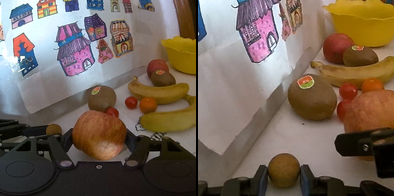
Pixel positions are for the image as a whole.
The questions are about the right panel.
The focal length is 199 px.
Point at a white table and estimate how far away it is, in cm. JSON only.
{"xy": [303, 140], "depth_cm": 20.9}
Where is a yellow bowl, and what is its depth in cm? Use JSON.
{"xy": [364, 21], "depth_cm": 37.1}
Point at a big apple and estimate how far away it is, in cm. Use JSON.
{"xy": [379, 110], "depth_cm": 14.1}
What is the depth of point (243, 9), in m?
0.170
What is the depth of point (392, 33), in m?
0.409
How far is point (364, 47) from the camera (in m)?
0.304
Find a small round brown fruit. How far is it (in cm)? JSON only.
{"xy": [283, 170], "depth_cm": 14.5}
